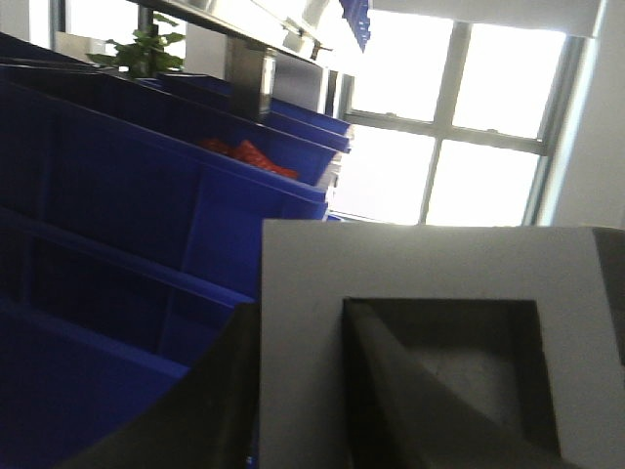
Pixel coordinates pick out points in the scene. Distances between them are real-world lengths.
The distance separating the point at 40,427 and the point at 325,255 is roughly 0.55 m.
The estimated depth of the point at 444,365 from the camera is 0.12 m.
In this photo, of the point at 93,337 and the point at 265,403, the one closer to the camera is the point at 265,403.
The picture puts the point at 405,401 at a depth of 0.08 m.
